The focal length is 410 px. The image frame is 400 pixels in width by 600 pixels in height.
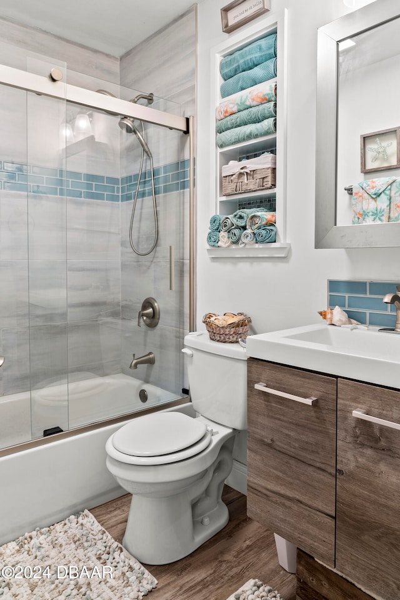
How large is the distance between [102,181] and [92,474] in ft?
4.64

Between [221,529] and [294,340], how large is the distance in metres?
1.00

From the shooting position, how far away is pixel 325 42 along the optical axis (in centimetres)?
155

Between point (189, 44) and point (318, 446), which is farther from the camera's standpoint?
point (189, 44)

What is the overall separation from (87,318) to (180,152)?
1.05 metres

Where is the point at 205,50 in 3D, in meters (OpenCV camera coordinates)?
(0.03, -1.31, 2.19)

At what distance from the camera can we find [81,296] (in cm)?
203

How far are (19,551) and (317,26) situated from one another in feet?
7.84

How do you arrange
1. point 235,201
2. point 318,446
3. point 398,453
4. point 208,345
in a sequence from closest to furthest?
point 398,453, point 318,446, point 208,345, point 235,201

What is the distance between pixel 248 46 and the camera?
1955mm

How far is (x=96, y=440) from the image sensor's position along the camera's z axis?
1936 millimetres

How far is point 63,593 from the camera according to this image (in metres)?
1.42

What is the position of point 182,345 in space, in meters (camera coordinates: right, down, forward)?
(-0.10, 0.26, 2.39)

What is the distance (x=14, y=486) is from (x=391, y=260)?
1.71m

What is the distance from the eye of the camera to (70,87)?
187 cm

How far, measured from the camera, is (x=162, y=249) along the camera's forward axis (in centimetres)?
229

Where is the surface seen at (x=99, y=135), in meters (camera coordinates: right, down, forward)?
(-0.49, -0.81, 2.04)

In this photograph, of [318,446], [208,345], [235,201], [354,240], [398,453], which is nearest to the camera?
[398,453]

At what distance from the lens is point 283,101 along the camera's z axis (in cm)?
178

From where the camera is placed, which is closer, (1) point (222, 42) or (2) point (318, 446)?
(2) point (318, 446)

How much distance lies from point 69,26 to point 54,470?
2455mm

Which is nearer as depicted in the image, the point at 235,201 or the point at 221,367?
the point at 221,367

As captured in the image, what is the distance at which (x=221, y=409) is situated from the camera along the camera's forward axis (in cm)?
178
